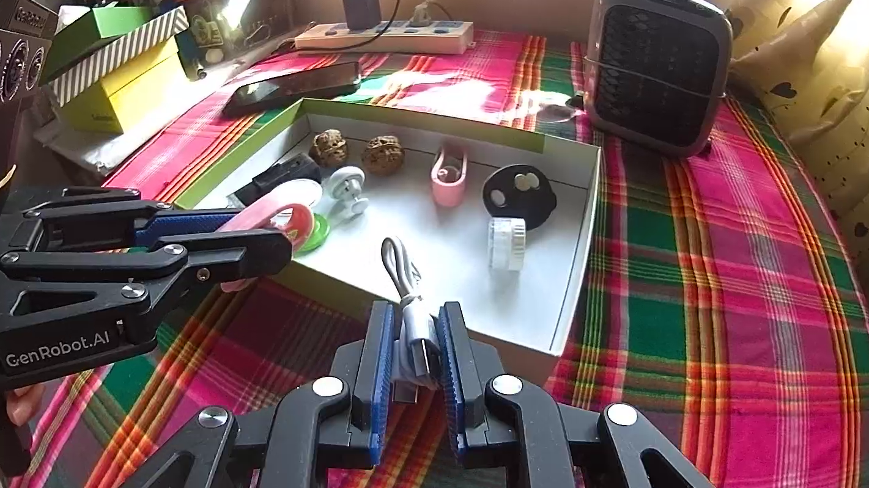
The shallow green-and-white box and the pink clip at [446, 174]: which one is nearer to the camera?
the shallow green-and-white box

What does the walnut at [381, 154] measure across? No need to be exact. Don't use digits.
three centimetres

